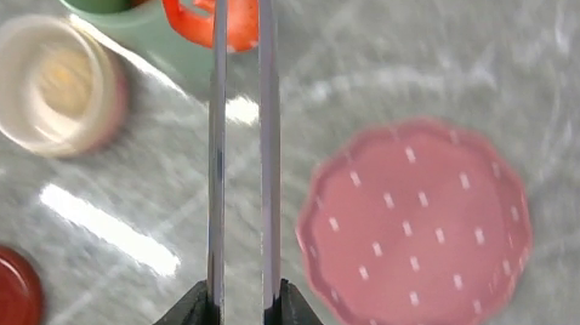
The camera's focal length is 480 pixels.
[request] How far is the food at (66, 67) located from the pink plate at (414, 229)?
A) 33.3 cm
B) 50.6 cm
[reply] A
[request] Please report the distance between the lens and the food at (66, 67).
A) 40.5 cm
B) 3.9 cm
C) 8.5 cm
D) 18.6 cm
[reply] A
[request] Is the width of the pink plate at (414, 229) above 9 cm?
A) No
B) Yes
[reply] B
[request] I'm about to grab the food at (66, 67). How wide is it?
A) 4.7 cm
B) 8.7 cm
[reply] A
